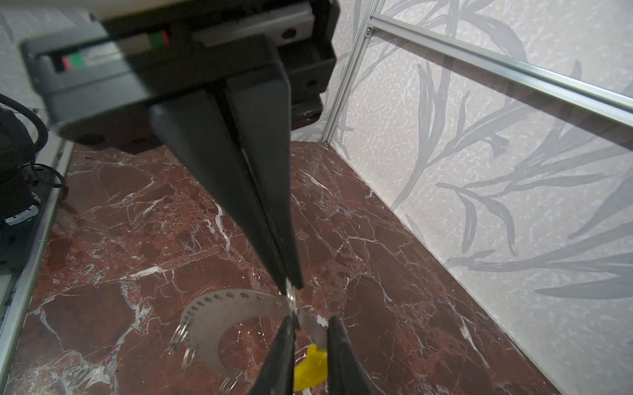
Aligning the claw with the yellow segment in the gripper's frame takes 0.3 centimetres to the right and 0.6 centimetres down.
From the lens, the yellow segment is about 8.3 centimetres away.
